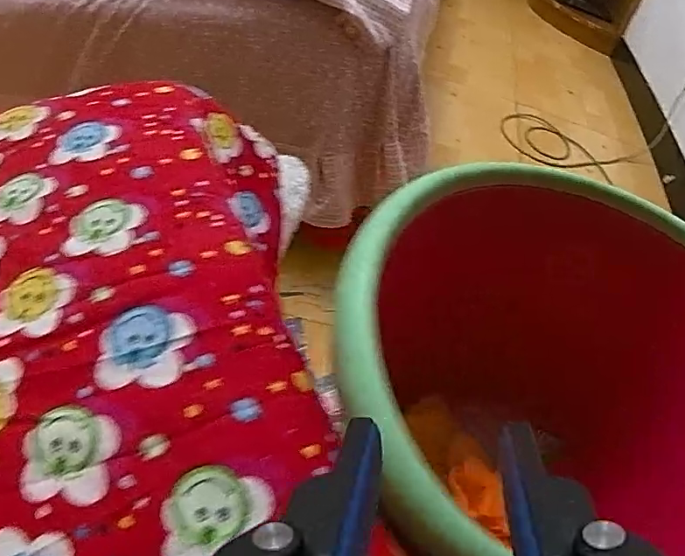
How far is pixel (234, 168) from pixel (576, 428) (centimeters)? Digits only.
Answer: 33.4
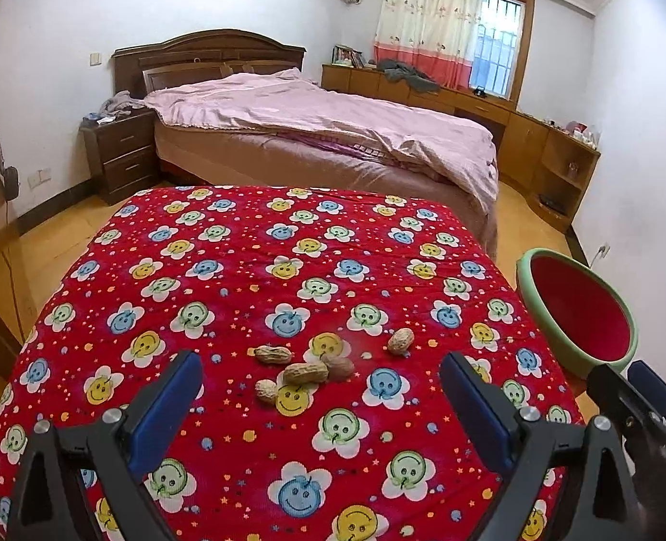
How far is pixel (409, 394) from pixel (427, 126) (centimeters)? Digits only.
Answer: 158.8
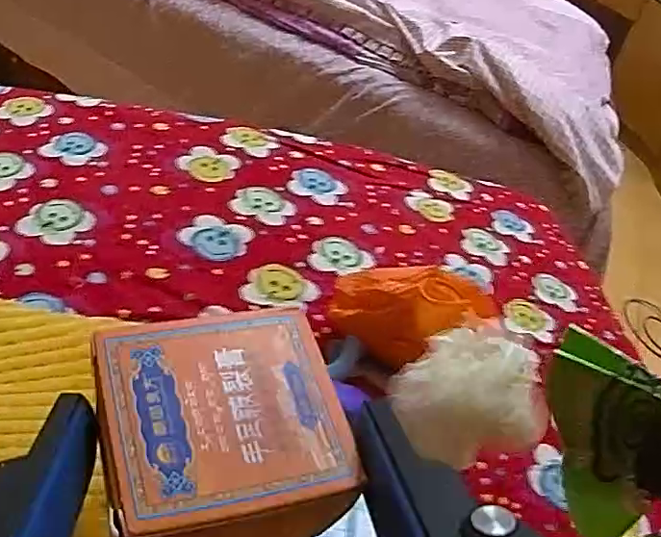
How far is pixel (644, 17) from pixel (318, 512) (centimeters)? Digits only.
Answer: 328.4
